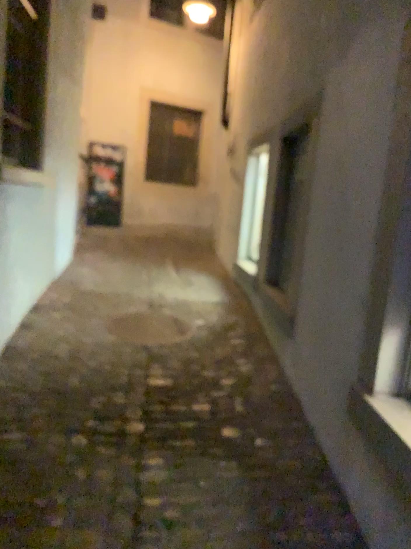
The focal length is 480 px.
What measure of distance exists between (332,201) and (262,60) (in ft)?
9.30

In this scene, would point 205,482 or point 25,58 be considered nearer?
point 205,482

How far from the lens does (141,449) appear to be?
2.14 m

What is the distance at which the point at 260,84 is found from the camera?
467cm

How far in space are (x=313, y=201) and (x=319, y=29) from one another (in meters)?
1.05

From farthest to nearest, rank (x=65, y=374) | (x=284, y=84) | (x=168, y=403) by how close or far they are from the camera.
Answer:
(x=284, y=84)
(x=65, y=374)
(x=168, y=403)

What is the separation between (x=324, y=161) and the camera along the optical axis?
2.53 metres

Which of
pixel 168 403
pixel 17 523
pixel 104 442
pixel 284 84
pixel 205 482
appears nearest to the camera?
pixel 17 523

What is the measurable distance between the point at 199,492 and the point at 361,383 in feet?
2.48

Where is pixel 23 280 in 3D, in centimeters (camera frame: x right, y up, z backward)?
(-129, -4, -340)

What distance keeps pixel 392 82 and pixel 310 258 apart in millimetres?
1129

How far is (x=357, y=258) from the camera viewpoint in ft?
6.37

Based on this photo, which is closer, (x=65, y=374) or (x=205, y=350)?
(x=65, y=374)

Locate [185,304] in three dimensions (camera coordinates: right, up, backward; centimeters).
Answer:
(-18, -27, -443)

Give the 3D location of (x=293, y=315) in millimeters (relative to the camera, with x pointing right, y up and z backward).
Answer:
(545, -252, -2973)

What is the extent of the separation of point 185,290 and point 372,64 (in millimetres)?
3210

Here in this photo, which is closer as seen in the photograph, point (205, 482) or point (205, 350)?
point (205, 482)

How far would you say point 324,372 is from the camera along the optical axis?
2.25 meters

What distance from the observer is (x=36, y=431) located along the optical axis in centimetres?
216

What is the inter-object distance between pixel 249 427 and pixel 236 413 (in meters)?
0.14

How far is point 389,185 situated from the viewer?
169 centimetres

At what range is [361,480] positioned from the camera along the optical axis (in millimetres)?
1738

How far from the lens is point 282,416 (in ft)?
8.24
